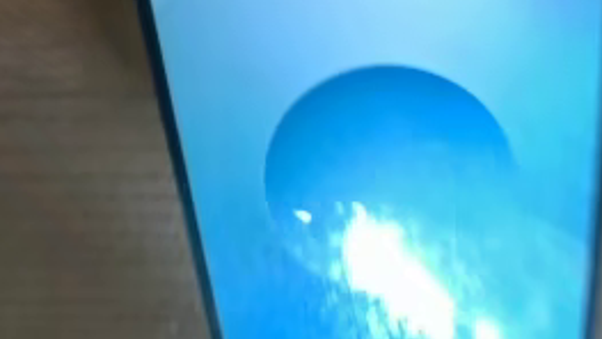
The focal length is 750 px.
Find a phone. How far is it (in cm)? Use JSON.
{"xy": [383, 8], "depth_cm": 11.3}
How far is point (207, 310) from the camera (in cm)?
15.0
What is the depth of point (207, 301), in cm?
14.6
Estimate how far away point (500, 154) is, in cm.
12.5
